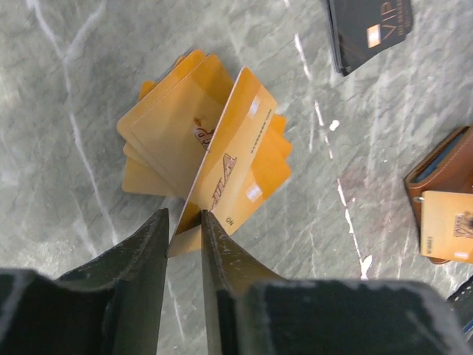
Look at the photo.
> Which side of the orange-tan card at column 452, row 242 do I put my fingers on to slide it farther from the gripper, left or right, in the camera view?
Left.
> Shove the orange-tan card at column 452, row 242 toward the black card at column 372, row 22: does it go left or right in this picture?
Left.
> If a rail moved the gripper sideways until it reached the black card at column 372, row 22, would it carry the gripper right or left in the camera image?
Right.
> Sliding a ruler held flat across the picture from its bottom edge upward, which of the black card at column 372, row 22 or the orange-tan card at column 452, row 242 does the ruler reach first?
The orange-tan card.
